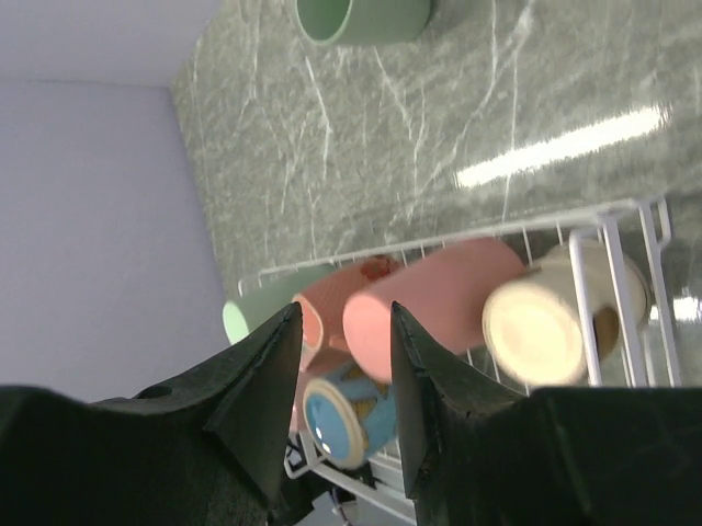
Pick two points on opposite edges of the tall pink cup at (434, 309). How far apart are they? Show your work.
Actual size ~ 14.0 cm
Endpoints: (351, 351), (522, 266)
Size in the image = sqrt((522 - 351)**2 + (351 - 266)**2) = 191 px
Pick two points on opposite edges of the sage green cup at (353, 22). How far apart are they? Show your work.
Actual size ~ 11.5 cm
Endpoints: (298, 22), (426, 22)
Size in the image = 426 - 298 = 128 px
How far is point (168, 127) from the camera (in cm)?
89.7
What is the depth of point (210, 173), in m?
0.831
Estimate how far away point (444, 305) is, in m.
0.274
